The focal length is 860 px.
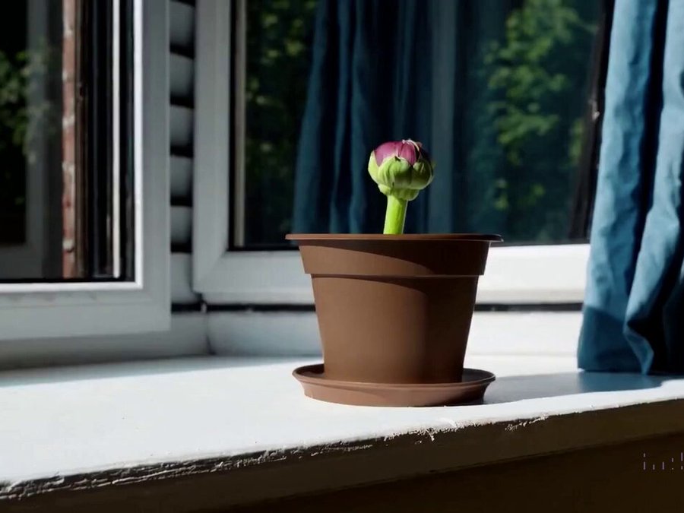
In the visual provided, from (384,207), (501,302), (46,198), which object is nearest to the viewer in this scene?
(501,302)

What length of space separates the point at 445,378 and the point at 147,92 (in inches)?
24.5

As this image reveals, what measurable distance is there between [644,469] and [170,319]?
0.63 meters

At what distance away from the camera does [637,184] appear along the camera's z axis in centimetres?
94

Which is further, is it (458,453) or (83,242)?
(83,242)

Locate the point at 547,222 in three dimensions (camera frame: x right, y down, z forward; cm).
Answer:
(64, -11, 273)

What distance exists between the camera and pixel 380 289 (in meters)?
0.71

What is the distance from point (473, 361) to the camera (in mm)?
1055

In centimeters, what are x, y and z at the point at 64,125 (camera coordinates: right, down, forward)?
(-50, -24, 154)

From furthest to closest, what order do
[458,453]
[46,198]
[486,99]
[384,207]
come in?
1. [486,99]
2. [46,198]
3. [384,207]
4. [458,453]

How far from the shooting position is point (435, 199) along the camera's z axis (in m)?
1.87

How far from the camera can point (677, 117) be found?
0.91m

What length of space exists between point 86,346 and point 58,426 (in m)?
0.46

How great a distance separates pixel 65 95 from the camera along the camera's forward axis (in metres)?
1.53

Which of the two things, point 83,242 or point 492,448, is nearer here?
point 492,448

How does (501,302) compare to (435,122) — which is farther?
(435,122)

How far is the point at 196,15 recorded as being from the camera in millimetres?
1235

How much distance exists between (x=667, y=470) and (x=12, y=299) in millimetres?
722

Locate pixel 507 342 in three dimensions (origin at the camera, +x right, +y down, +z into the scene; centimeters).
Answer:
(21, 11, 112)

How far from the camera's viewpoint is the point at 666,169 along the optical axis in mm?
911

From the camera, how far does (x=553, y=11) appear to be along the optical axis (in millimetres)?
3093

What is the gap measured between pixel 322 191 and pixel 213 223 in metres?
0.35

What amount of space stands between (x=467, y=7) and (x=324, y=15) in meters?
0.77
